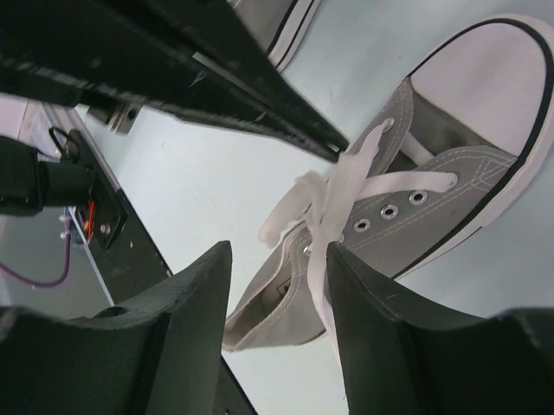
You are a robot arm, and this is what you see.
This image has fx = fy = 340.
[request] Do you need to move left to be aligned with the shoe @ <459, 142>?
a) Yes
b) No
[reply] b
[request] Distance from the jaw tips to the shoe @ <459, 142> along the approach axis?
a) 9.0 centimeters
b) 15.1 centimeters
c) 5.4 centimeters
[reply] c
